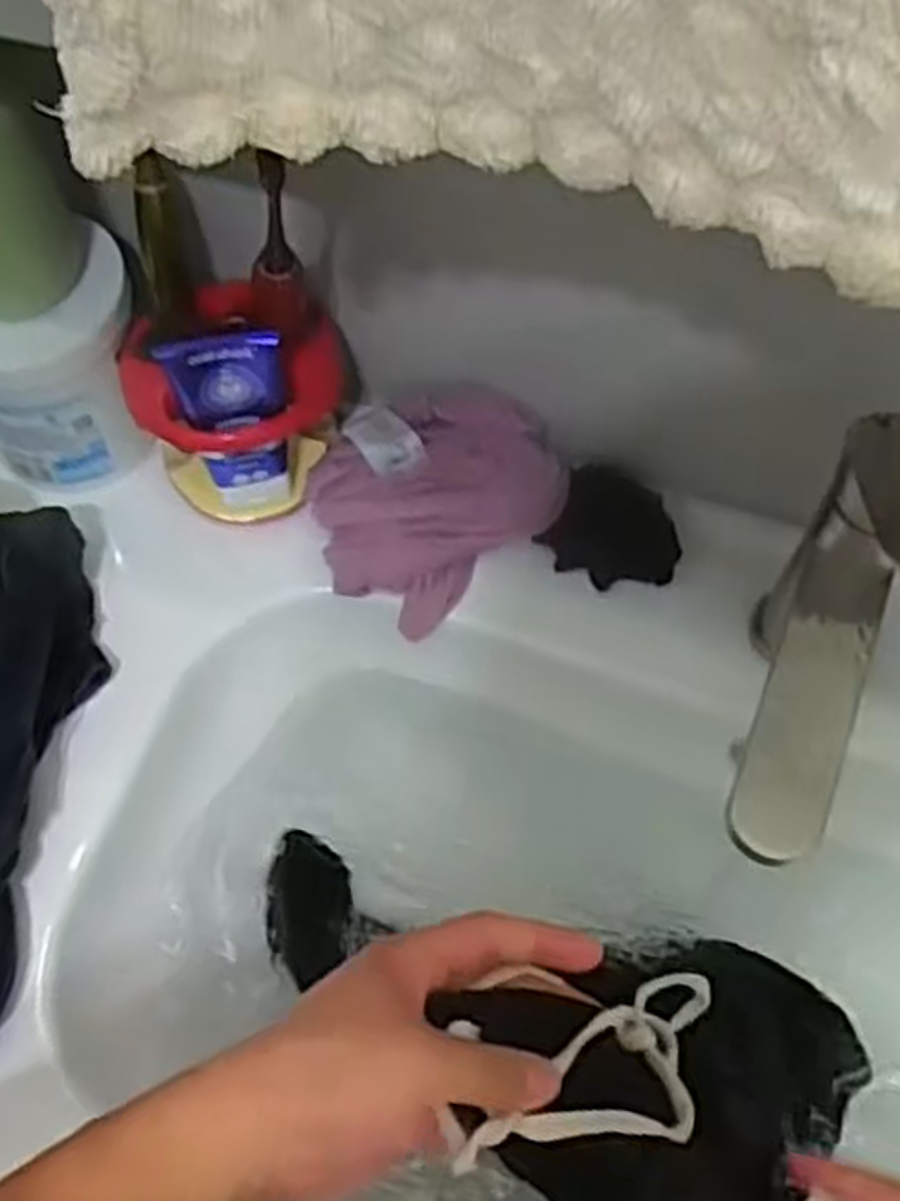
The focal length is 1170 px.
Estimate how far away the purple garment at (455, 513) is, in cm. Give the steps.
Edges: (335, 591), (533, 413)
Actual span: about 14.8 cm
Apparent span = sqrt((533 - 335)^2 + (591 - 413)^2) = 266 px
Distance = focal length * actual span / apparent span = 1170 * 14.8 / 266 = 65.1 cm
